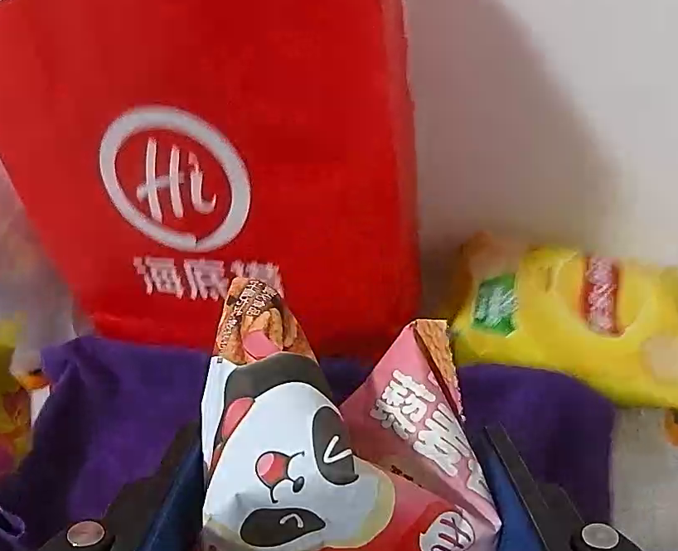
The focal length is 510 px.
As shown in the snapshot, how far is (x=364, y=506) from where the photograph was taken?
0.275ft

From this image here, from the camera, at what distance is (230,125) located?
0.212m

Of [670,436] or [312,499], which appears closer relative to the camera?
[312,499]

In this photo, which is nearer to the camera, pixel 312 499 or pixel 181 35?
pixel 312 499

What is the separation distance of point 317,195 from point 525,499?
0.563 feet

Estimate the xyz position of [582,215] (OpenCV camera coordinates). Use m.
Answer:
(0.175, -0.045, 0.338)

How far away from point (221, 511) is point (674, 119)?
34.6 cm

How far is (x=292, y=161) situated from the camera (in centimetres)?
21.9

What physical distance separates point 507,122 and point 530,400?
0.570ft

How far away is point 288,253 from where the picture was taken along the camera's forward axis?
0.257 m

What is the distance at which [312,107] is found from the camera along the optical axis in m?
0.197

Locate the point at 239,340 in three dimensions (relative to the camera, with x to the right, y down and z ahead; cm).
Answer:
(-2.1, 1.3, 10.4)

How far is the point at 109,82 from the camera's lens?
0.204 m

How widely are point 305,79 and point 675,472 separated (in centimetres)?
29.7

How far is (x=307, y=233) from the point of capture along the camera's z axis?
245 mm

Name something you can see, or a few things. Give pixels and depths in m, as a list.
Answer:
- yellow chip bag (573,320): 0.293 m
- panda-print snack pack (308,469): 0.084 m

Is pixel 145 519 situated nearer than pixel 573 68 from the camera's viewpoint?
Yes

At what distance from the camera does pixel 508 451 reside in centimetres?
9.4
